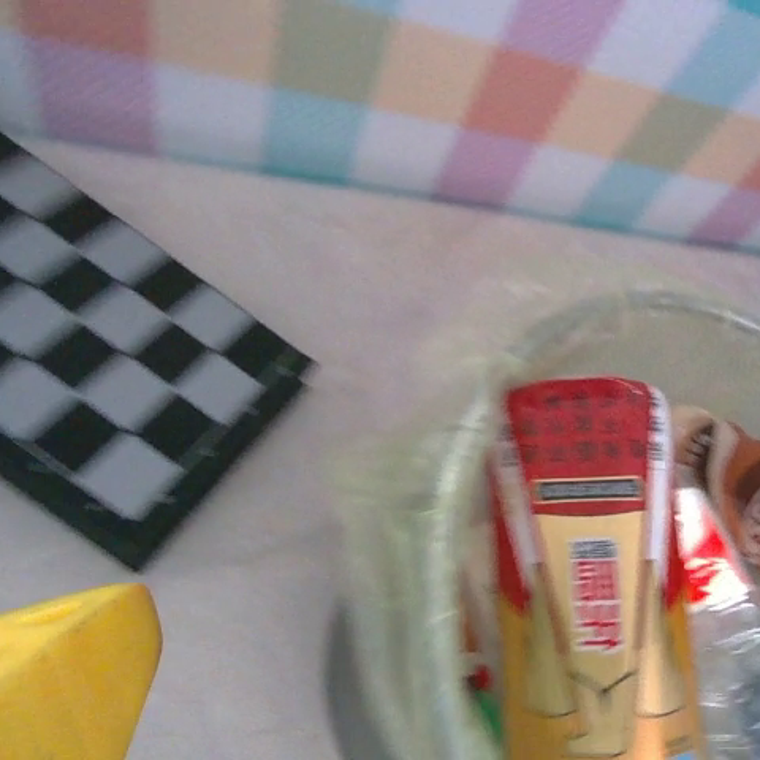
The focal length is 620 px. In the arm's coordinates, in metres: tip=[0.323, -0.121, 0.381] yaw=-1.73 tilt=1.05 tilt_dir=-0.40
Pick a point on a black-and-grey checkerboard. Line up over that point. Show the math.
Black-and-grey checkerboard: at (124, 380)
Spot straight below the gripper: (241, 725)
Offset right in the picture ≈ -0.112 m
Offset up in the picture ≈ 0.196 m
Picture right, in the arm's axes = (cos(yaw), sin(yaw)) = (cos(-1.73), sin(-1.73)) = (-0.159, -0.987)
Picture up, in the arm's axes = (-sin(yaw), cos(yaw)) = (0.987, -0.159)
Move = offset right * picture right + offset up * picture up = -0.112 * (-0.159, -0.987) + 0.196 * (0.987, -0.159) = (0.211, 0.079) m
Target = tip + move = (0.323, -0.121) + (0.211, 0.079) = (0.534, -0.042) m
Length of the move = sqrt(0.211^2 + 0.079^2) = 0.225 m
Lined up to begin with (within 0.02 m)? 0.225 >= 0.02, so no
